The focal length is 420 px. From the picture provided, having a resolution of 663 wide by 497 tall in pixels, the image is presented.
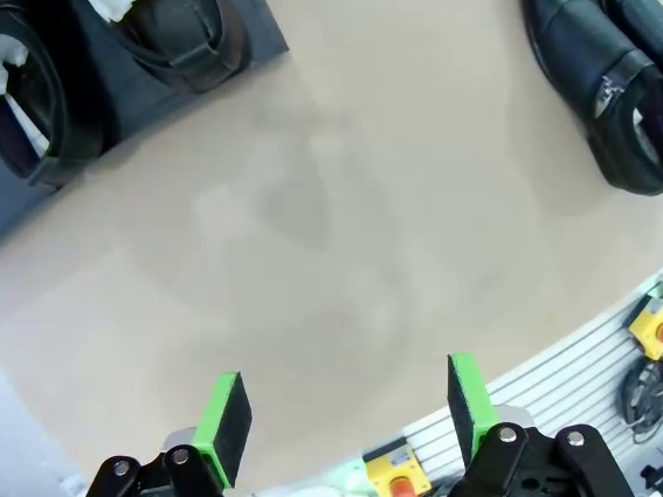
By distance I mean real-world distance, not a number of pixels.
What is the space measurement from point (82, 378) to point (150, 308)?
13.0 centimetres

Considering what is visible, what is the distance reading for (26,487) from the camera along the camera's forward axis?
56.79 inches

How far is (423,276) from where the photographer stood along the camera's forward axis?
1.320ft

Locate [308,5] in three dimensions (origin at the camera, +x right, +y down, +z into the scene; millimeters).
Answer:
(-23, -222, 344)

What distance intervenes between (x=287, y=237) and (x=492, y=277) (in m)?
0.208

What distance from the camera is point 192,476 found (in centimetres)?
9.0

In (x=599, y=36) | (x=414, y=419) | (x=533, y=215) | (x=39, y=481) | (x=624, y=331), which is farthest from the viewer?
(x=39, y=481)

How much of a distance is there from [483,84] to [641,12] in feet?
0.690

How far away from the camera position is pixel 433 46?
1.177ft

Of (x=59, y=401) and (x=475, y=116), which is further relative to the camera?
(x=59, y=401)

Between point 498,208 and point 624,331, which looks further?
point 624,331

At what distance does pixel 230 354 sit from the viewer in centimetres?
40.6

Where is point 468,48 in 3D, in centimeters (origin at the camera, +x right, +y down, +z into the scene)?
(12.9, -19.2, 36.1)

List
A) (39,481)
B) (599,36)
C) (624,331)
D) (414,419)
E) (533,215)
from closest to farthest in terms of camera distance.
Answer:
(599,36) < (533,215) < (414,419) < (624,331) < (39,481)

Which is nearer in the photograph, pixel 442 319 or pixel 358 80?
pixel 358 80

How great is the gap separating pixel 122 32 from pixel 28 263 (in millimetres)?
290

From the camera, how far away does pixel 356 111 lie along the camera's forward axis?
1.206 feet

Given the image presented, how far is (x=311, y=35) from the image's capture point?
0.351m

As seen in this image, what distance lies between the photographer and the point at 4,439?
138.6 centimetres

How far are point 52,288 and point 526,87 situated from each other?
0.527m

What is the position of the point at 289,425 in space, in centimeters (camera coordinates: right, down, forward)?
(-4.6, 18.8, 42.6)

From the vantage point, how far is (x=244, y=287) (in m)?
0.393

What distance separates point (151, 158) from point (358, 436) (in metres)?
0.357
